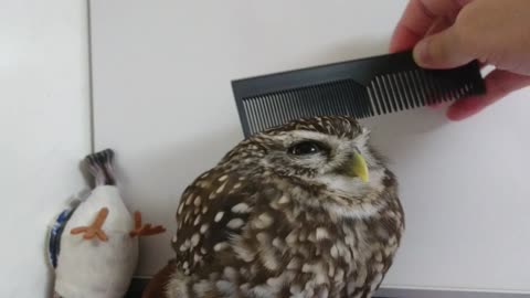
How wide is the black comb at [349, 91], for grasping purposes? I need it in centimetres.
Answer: about 2.8 centimetres
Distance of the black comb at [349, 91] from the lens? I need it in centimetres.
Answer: about 34.8 centimetres
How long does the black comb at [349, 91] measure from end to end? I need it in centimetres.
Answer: about 12.3 centimetres
